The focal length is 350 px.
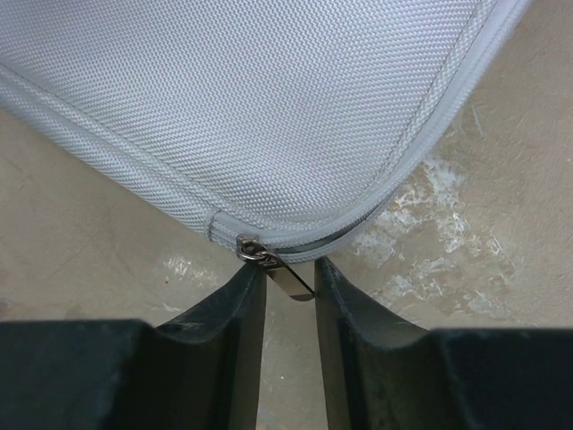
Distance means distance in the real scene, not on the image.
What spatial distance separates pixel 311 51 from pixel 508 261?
15.6cm

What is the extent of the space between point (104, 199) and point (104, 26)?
12.0cm

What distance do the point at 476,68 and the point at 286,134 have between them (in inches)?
2.56

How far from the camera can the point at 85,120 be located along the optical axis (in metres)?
0.130

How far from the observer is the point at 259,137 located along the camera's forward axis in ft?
0.400

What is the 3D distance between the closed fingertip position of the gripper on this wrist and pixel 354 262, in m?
0.064

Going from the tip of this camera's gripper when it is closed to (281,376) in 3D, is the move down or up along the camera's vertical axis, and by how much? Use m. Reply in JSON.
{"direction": "down", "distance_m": 0.072}

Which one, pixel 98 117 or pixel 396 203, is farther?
pixel 396 203

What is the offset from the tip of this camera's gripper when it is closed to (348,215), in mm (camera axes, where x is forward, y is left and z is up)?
(-34, -19, 20)

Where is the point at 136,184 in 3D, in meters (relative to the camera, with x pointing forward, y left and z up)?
(0.130, 0.058, 0.013)

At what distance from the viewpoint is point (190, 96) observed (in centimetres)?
12.5

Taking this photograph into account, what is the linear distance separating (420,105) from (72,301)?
22.8 centimetres

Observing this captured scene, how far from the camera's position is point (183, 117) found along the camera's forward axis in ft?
0.410

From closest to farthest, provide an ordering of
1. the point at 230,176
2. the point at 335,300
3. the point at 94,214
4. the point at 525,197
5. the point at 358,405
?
the point at 358,405 → the point at 335,300 → the point at 230,176 → the point at 525,197 → the point at 94,214

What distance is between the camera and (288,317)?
0.204 m

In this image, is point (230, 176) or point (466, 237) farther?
point (466, 237)

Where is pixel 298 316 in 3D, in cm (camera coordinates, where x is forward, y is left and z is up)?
(20.4, -0.3, -5.5)

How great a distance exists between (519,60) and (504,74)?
1.2cm

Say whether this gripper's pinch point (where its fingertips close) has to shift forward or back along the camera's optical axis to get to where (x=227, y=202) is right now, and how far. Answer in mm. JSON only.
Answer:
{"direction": "back", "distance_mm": 26}

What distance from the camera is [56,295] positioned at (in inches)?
8.74

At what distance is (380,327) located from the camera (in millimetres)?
74

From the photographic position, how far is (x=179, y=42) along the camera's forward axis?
12.7cm

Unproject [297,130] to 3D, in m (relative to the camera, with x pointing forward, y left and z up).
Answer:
(0.121, -0.001, 0.031)

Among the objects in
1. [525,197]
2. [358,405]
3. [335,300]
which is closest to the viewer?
[358,405]

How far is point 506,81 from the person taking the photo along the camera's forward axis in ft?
0.651

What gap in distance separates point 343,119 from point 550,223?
5.83 inches
